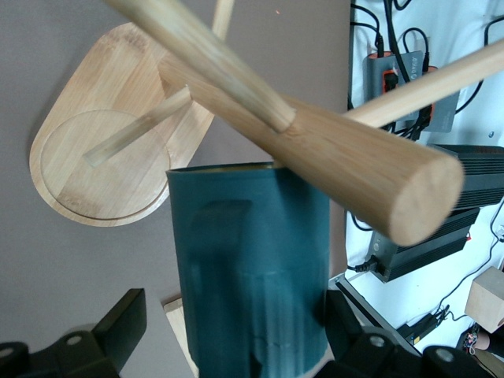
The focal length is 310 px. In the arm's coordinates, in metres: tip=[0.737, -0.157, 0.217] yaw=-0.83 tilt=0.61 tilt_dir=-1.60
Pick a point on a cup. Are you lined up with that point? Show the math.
Cup: pixel (248, 276)
Where the gripper would land if lowered straight down: (156, 168)
Offset right in the picture ≈ -0.006 m, ignoring height (the point only appears right of the landing spot because of the viewpoint)
Offset up in the picture ≈ 0.053 m, ignoring height (the point only appears below the landing spot because of the viewpoint)
Picture right, in the arm's axes = (cos(yaw), sin(yaw)) = (cos(-0.83), sin(-0.83)) = (0.675, -0.738)
Picture up, in the arm's axes = (-sin(yaw), cos(yaw)) = (0.738, 0.675)
Move = offset right × picture right + offset up × picture up = -0.006 × (0.675, -0.738) + 0.053 × (0.738, 0.675) = (0.035, 0.040) m
Target = tip + move = (0.737, -0.157) + (0.035, 0.040) = (0.772, -0.117) m
Distance to move = √(0.035² + 0.040²) = 0.053 m
Lined up (within 0.02 m)? 0.053 ≥ 0.02, so no
